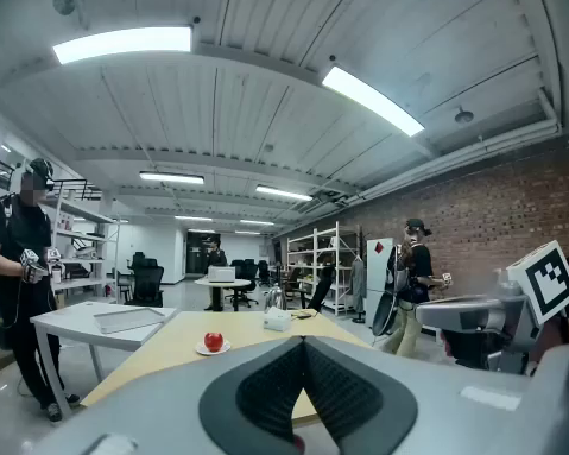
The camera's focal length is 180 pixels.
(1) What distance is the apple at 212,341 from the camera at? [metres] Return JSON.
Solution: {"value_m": 0.60}
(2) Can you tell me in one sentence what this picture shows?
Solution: It shows a wide-angle view of a workshop-like office with tables, shelving, a brick wall and a few people, seen from just behind a dark gripper.
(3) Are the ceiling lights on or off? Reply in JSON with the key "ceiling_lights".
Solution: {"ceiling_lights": "on"}
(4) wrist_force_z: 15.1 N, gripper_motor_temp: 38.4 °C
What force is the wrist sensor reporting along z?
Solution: The wrist sensor reports 15.1 N along z.
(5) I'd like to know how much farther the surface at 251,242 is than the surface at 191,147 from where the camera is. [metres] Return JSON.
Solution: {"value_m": 3.68}
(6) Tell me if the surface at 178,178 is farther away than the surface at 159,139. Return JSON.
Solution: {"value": true}
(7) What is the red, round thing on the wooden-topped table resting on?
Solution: It is resting on a small white plate.
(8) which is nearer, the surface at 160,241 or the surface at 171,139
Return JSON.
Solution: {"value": "surface at 171,139"}
